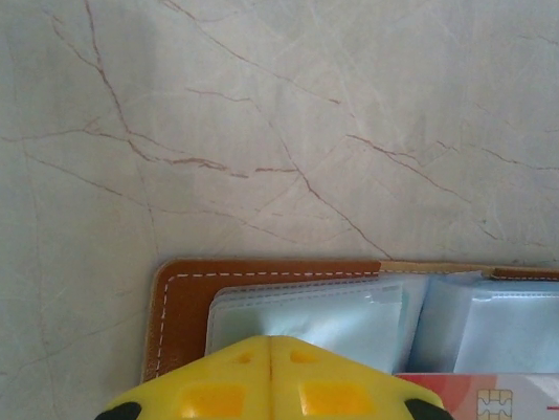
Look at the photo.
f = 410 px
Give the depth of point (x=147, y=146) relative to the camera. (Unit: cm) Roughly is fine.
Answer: about 8 cm
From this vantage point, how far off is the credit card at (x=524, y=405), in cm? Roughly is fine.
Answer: about 11 cm
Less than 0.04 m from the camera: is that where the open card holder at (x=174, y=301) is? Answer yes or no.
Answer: no
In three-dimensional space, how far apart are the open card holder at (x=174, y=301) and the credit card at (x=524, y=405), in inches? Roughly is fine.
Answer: about 4 in
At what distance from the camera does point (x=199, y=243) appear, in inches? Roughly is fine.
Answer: about 3 in
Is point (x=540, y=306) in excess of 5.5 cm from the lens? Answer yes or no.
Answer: yes
